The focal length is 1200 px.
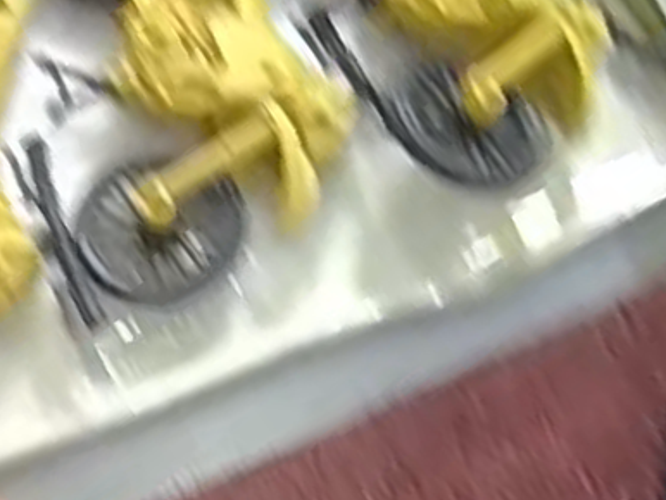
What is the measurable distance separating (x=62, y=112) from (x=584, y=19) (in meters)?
0.127

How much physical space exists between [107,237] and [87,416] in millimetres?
41

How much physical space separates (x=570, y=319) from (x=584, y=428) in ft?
0.089

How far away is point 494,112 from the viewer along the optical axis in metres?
0.267

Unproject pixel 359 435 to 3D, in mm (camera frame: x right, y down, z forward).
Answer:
(6, 41, 268)

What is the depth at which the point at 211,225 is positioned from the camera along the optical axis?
26.6cm

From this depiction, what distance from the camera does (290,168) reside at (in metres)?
0.265

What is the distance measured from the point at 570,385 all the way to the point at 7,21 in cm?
15.6

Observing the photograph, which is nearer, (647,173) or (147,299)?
(147,299)

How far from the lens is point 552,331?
28.8 centimetres

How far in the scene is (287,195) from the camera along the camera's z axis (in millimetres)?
265

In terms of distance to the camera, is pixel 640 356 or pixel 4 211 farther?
pixel 640 356

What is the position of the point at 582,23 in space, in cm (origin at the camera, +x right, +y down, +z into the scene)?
(5.9, -5.4, 29.4)

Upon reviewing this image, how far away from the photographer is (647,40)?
0.311m

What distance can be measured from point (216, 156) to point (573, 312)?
9.4cm

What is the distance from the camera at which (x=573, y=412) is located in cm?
27.6

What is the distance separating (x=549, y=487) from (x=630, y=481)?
0.060 ft

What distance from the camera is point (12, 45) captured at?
28.0cm

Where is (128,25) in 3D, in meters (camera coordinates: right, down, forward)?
(-0.048, -0.053, 0.281)

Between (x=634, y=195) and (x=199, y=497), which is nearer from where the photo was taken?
(x=199, y=497)

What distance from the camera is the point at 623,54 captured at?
30.7 cm
